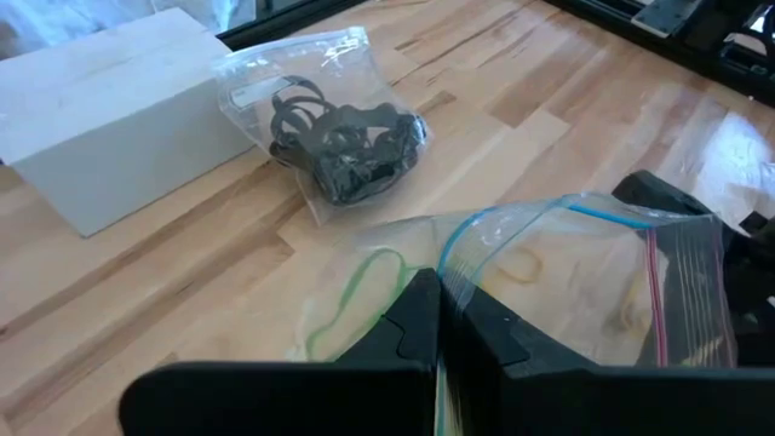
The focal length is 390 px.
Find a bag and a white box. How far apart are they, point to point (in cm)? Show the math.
Bag: pixel (308, 97), depth ≈ 31.3 cm
White box: pixel (116, 131), depth ≈ 25.0 cm
Offset in the image plane ≈ 11.8 cm
Depth offset = 31.3 − 25.0 = 6.3 cm
Total distance = √(offset in the image plane² + depth offset²) = √(11.8² + 6.3²) = 13.4 cm
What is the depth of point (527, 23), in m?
0.528
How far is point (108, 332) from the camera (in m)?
0.248
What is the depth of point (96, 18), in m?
1.093
